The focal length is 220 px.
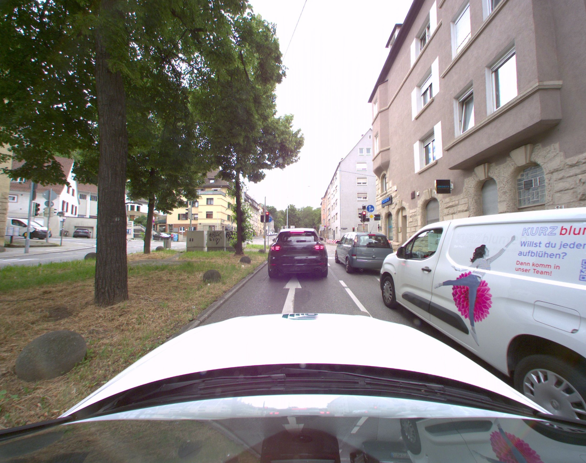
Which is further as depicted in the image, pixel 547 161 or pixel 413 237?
pixel 547 161

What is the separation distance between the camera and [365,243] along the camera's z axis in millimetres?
8331

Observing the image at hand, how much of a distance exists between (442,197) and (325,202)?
56.1m

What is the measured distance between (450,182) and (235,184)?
1057cm

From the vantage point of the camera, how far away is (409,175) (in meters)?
13.7

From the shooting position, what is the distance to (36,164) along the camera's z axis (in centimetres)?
444

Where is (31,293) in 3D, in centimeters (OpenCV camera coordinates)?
(-483, 114, 399)

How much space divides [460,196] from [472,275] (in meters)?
8.70

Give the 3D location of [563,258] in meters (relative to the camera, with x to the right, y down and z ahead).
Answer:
(2.04, 0.22, 1.68)

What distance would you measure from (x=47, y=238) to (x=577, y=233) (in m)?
30.3

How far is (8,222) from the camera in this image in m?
13.6

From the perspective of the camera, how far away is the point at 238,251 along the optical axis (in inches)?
464

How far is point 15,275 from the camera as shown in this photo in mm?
5546

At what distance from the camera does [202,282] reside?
230 inches

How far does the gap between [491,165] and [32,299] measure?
12490mm

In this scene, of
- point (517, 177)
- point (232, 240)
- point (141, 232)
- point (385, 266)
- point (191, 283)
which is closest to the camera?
point (385, 266)

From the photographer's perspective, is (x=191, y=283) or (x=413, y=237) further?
(x=191, y=283)

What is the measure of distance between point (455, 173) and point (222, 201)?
4685cm

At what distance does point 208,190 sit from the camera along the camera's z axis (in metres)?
52.4

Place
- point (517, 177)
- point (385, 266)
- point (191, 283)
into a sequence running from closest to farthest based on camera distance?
point (385, 266)
point (191, 283)
point (517, 177)

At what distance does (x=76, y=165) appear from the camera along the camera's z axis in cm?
502

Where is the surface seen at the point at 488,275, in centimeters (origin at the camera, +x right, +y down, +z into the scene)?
(195, 46, 222)

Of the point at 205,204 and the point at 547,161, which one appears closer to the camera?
the point at 547,161
